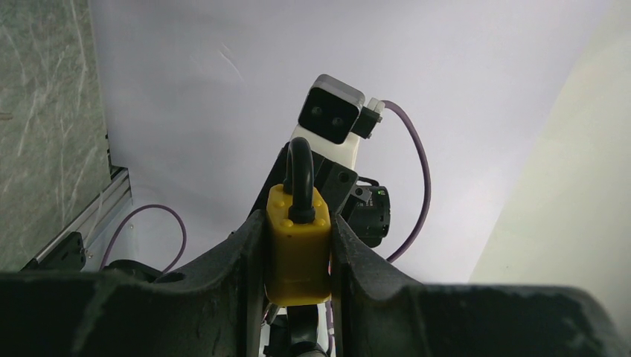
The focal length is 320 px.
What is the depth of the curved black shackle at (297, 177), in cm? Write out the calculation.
Real size: about 3.6 cm
Endpoints: (297, 137), (299, 223)
Size in pixels = sqrt((299 - 297)^2 + (223 - 137)^2) = 86 px
Distance = focal length * real size / size in pixels = 320 * 3.6 / 86 = 13.4 cm
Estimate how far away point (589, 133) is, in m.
0.797
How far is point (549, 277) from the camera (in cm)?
105.0
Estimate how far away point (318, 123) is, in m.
0.259
